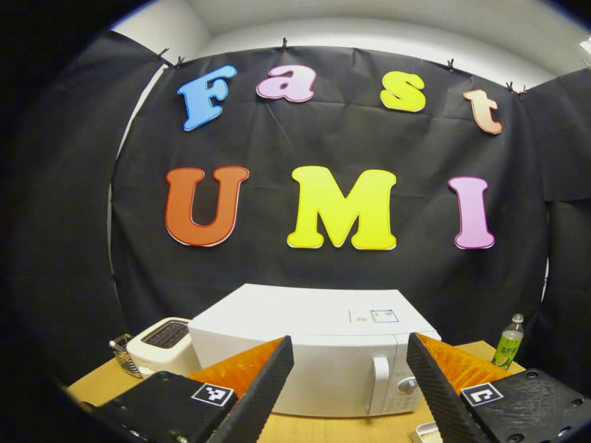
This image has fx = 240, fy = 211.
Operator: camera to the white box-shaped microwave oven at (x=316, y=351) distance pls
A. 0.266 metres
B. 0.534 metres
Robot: A
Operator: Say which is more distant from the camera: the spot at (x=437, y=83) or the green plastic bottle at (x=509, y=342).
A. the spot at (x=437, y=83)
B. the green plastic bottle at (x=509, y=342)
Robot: A
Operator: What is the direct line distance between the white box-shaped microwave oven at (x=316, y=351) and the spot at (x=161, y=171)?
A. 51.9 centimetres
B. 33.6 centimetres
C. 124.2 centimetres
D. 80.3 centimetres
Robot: D
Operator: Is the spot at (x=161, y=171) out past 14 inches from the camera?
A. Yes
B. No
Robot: A
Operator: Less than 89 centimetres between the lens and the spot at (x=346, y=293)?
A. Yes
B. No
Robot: A
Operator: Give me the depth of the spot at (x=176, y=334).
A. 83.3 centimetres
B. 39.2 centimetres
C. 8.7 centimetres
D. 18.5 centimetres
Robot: B
